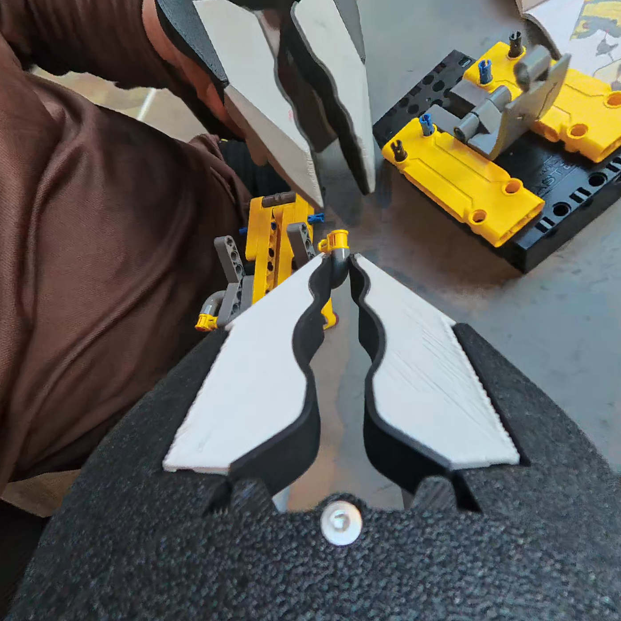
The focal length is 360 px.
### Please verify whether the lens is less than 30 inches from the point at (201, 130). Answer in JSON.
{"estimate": false}

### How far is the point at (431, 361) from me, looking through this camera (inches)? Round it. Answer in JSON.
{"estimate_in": 3}

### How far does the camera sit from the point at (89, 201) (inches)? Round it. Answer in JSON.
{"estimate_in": 10}

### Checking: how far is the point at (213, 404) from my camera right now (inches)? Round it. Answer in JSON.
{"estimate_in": 3}

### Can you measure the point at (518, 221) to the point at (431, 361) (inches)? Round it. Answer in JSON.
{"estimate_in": 3}

